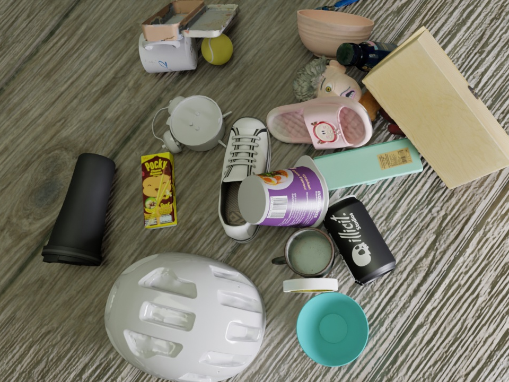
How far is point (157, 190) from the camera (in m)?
0.957
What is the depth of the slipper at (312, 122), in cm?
89.1
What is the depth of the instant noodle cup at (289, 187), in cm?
84.9
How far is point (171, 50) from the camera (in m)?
0.954
